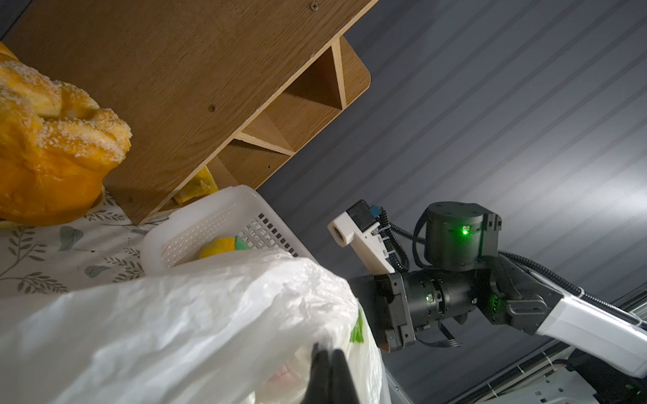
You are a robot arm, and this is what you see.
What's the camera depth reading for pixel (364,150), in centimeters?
66.7 cm.

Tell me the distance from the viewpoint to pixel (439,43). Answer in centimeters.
62.0 cm.

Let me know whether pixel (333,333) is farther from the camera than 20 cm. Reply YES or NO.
NO.

